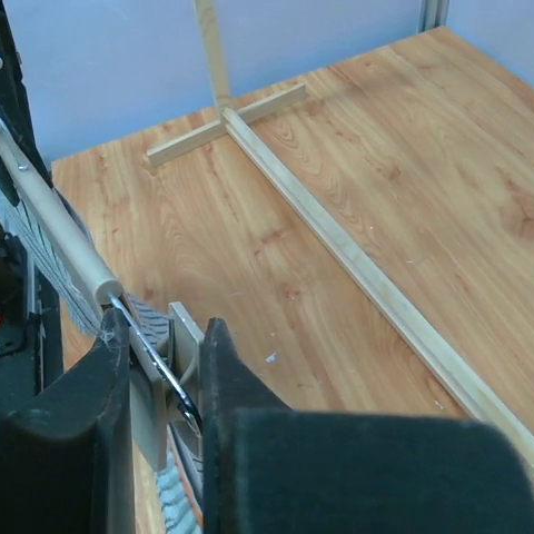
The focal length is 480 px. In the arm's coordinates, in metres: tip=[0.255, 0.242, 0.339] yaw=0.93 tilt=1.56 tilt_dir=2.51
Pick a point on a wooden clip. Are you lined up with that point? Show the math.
Wooden clip: pixel (180, 334)
Going straight down, the gripper lands at: (270, 532)
Error right in the picture ≈ 0.005 m (measured parallel to the ground, though from here the point appears left of the landing spot)
Error up in the picture ≈ -0.012 m (measured parallel to the ground, though from here the point appears above the landing spot)
Picture right, in the arm's axes = (cos(yaw), sin(yaw)) = (cos(0.93), sin(0.93)) = (0.598, 0.802)
Picture up, in the arm's axes = (-sin(yaw), cos(yaw)) = (-0.802, 0.598)
Move = error right × picture right + error up × picture up = 0.005 × (0.598, 0.802) + (-0.012) × (-0.802, 0.598) = (0.013, -0.003) m
New position = tip + move = (0.255, 0.242) + (0.013, -0.003) = (0.268, 0.239) m
Length of the move = √(0.013² + (-0.003)²) = 0.013 m
Lined up (within 0.02 m)? 0.013 < 0.02, so yes
